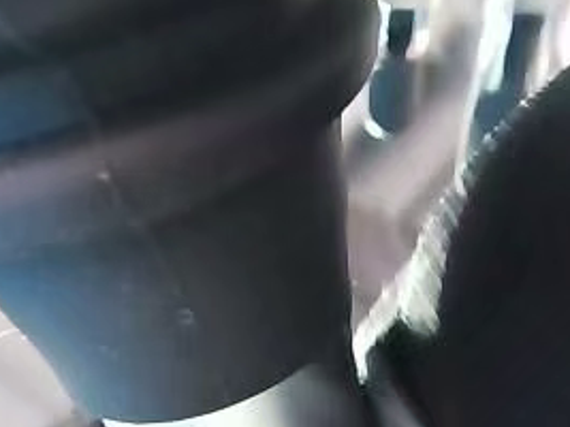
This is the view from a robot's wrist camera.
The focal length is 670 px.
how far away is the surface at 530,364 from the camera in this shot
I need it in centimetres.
8.4 cm

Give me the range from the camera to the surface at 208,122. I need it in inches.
2.8 in

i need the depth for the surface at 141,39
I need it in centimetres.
6.6 cm

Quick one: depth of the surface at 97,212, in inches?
2.9 in

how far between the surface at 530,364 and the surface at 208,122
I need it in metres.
0.051 m

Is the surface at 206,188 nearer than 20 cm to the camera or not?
Yes

